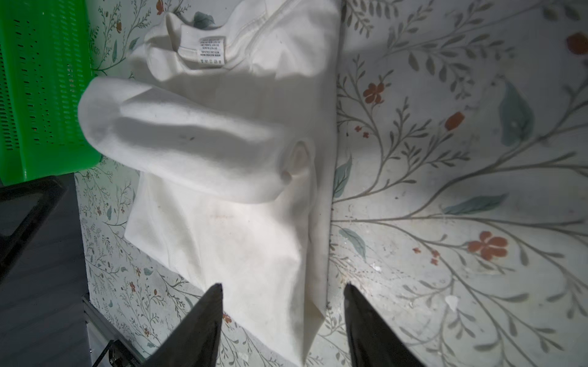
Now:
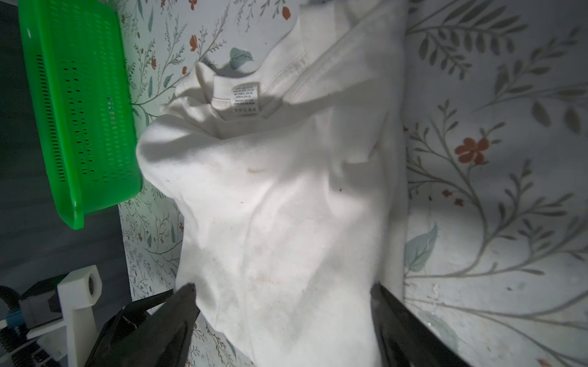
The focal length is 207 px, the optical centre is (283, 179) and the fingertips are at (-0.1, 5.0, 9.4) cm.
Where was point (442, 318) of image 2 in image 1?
[355, 232]
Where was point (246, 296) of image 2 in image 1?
[199, 234]
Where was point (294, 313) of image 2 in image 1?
[242, 240]
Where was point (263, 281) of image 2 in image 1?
[216, 217]
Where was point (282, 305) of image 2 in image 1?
[232, 236]
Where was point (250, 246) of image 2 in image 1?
[205, 186]
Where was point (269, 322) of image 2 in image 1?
[220, 252]
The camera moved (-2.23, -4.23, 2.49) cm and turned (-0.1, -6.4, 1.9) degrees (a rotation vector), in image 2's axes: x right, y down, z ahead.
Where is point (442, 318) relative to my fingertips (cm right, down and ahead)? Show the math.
In image 1: (355, 232)
Lens distortion: small
With the camera's turn undone = (355, 232) rotated by (0.1, 6.4, -1.9) degrees = (384, 231)
Parallax in y = 231 - 318 = -87 px
Pixels from centre = 231 - 179 = 52 px
Depth = (focal length × move down - pixels from centre × move ahead) / parallax = (207 × (-4.23) - 52 × 2.49) / (-87) = (-875.61 - 129.48) / (-87) = -1005.09 / (-87) = 11.6 cm
Right of the camera ≈ 9.0 cm
Down from the camera ≈ 7.4 cm
From the fingertips = (right, down, depth) - fingertips = (9.0, 7.4, 11.6) - (-0.1, 5.0, 9.4) = (9.1, 2.4, 2.2) cm
Is that point where the fingertips would close? no
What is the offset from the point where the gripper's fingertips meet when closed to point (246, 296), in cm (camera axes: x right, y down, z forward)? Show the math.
In image 1: (199, 234)
Lens distortion: small
With the camera's turn undone = (199, 234) rotated by (0.1, 6.4, -1.9) degrees = (227, 234)
Parallax in y = 234 - 296 = -62 px
Pixels from centre = 234 - 179 = 55 px
Depth = (focal length × move down - pixels from centre × move ahead) / parallax = (207 × (-4.23) - 55 × 2.49) / (-62) = (-875.61 - 136.95) / (-62) = -1012.56 / (-62) = 16.3 cm
Right of the camera ≈ -3.0 cm
Down from the camera ≈ 8.7 cm
From the fingertips = (right, down, depth) - fingertips = (-3.0, 8.7, 16.3) - (-0.1, 5.0, 9.4) = (-2.9, 3.7, 6.9) cm
Is that point where the fingertips would close? no
